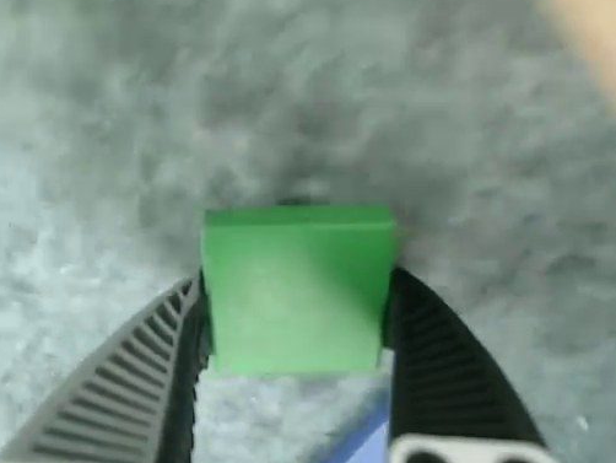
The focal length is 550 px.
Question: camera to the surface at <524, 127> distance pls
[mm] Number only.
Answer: 112

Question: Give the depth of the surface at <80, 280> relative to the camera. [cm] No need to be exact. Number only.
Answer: 12

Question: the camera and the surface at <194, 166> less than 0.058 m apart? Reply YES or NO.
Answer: NO

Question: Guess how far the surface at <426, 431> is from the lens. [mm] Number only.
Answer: 83

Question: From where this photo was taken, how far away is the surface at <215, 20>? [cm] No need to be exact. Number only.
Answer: 10

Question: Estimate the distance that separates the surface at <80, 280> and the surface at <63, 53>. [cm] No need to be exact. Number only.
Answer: 5

